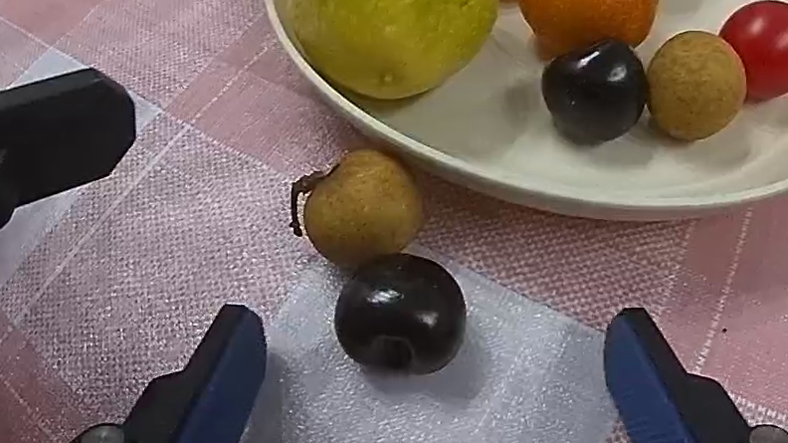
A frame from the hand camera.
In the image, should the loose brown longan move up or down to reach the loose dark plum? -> Down.
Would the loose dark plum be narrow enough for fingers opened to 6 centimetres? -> Yes.
